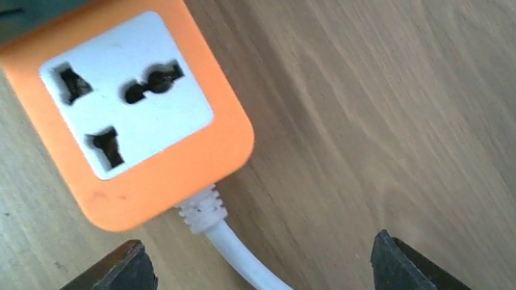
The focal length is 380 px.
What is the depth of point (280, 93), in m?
0.13
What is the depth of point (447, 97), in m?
0.14
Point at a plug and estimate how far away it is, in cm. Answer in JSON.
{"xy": [128, 99], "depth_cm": 9.4}
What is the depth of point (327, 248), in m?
0.13
